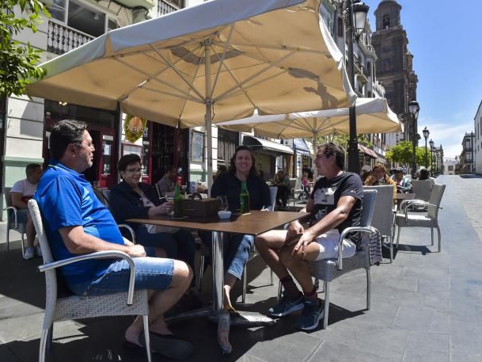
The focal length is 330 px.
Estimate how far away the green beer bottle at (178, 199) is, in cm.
275.2
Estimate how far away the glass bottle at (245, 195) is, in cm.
300.6
